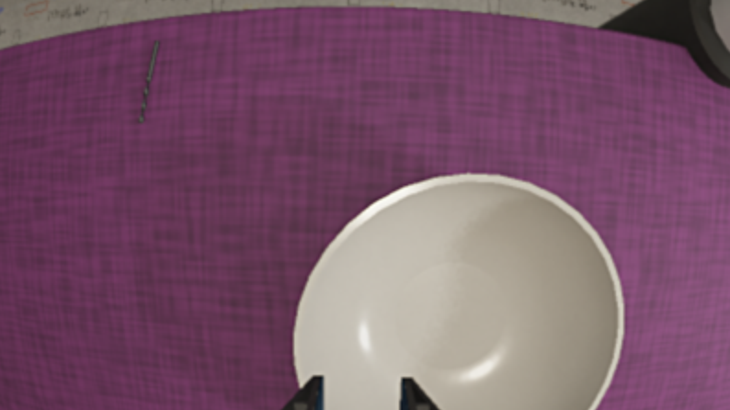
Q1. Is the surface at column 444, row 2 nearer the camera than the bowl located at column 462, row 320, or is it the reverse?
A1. The bowl located at column 462, row 320

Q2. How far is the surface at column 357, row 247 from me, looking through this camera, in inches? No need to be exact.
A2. 9in

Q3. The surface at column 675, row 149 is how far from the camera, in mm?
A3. 243mm

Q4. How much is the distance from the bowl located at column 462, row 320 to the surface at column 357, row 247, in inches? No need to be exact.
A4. 3in

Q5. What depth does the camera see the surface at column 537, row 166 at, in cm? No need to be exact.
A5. 25cm

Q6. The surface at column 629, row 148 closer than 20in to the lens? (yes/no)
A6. Yes

